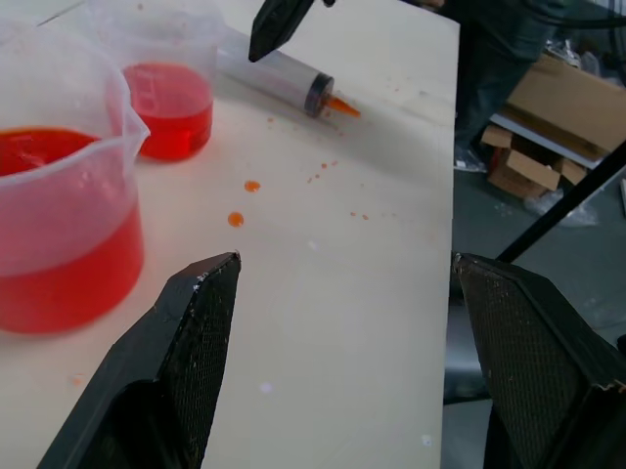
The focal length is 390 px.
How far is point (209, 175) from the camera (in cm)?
27.6
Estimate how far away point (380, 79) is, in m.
0.425
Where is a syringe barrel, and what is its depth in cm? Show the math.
Position in the image: (279, 75)
Endpoints: (264, 92), (283, 54)
Size in pixels = √((283 - 264)² + (92 - 54)²) = 42 px
Real size ≈ 3.7 cm
Distance from the camera = focal length · real size / size in pixels = 390 · 3.7 / 42 = 34.4 cm
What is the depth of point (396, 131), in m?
0.369
